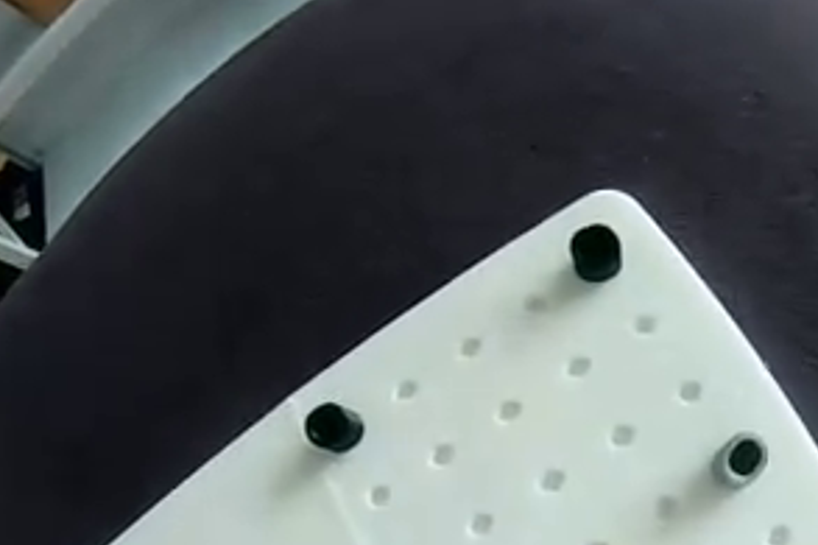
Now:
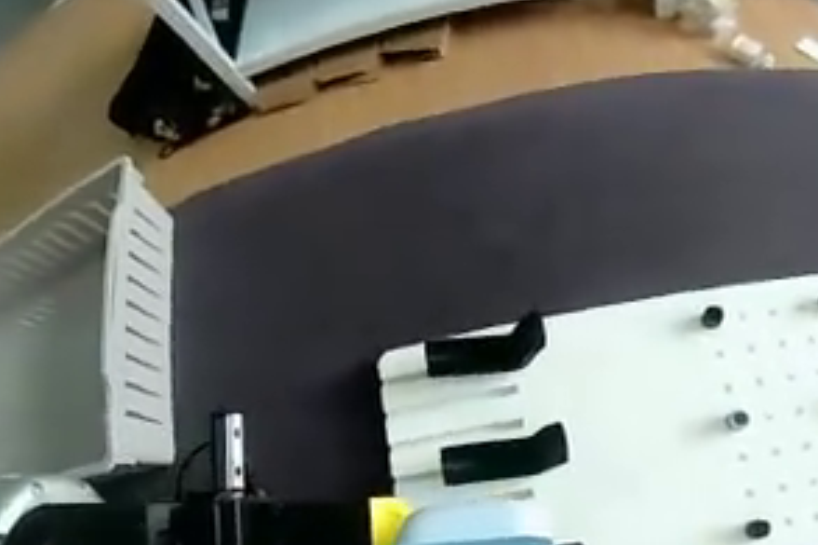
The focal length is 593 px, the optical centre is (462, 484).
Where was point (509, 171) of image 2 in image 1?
[72, 320]
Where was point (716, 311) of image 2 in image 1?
[330, 413]
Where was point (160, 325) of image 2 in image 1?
out of view
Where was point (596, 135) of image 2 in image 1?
[157, 200]
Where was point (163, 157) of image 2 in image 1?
hidden
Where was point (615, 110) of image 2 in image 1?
[181, 146]
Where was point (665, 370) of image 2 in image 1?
out of view
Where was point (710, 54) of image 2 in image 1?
hidden
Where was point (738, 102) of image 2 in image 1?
[352, 23]
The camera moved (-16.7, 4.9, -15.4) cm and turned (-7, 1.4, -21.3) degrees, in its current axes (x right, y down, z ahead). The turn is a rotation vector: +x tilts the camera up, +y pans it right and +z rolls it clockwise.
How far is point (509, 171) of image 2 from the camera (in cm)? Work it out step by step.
Match in image 1: (72, 320)
Lens distortion: too large to triangulate
Depth ≈ 35.2 cm
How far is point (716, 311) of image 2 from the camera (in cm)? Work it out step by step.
Match in image 1: (330, 413)
Lens distortion: too large to triangulate
Depth ≈ 29.9 cm
